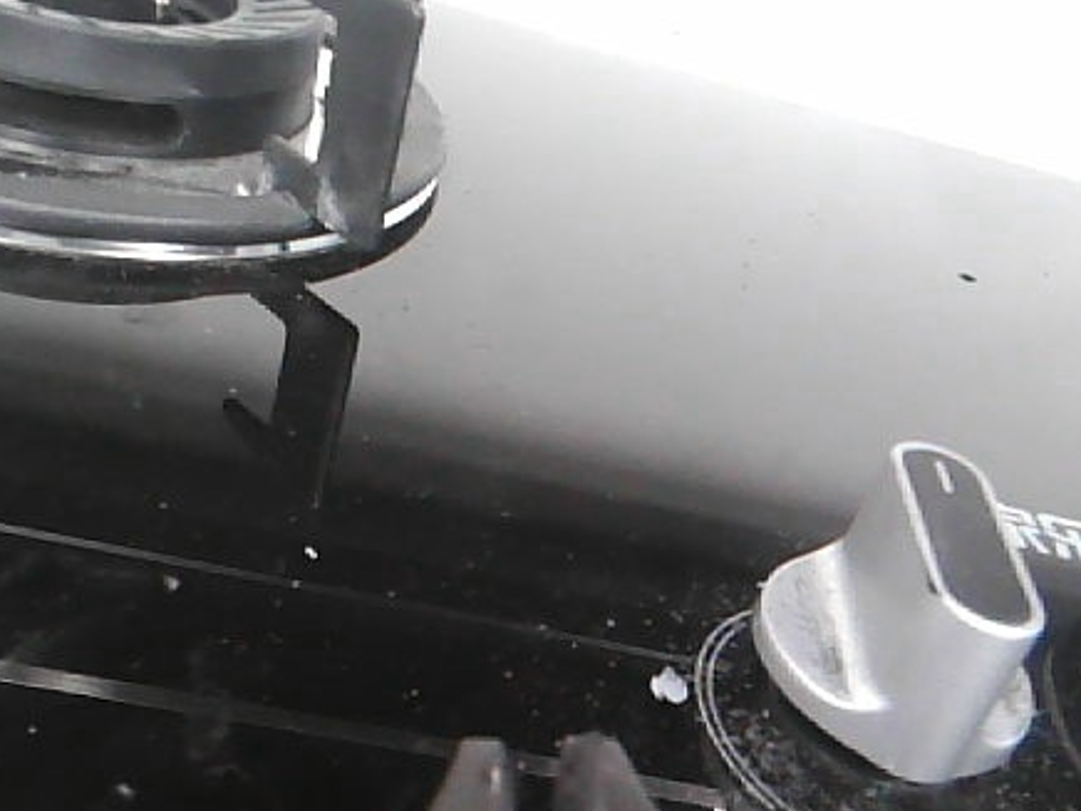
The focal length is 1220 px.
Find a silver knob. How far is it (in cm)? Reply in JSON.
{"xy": [913, 606], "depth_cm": 16.4}
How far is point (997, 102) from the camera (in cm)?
58.2
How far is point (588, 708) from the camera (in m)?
0.179
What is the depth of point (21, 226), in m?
0.238
